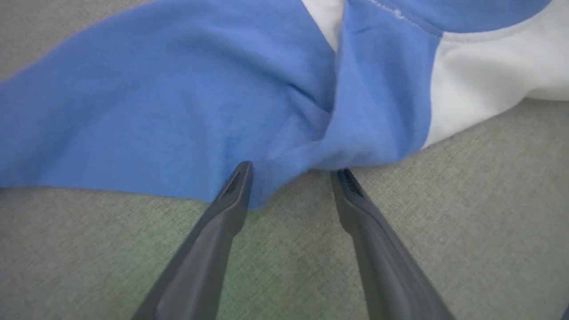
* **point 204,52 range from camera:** 0.118 m
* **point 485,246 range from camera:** 0.108 m
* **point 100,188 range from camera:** 0.105 m
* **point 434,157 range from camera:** 0.116 m
